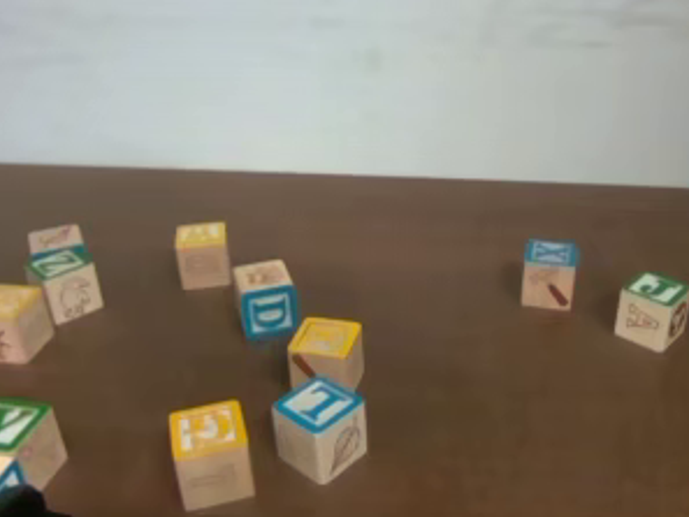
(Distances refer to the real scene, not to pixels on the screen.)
* **distance between the point at <337, 286> and the point at <216, 339>:** 8.6 centimeters
* **the point at <678, 244> z distance from camera:** 51.7 centimeters
* **sensor-to-point at <683, 427> distance:** 35.5 centimeters
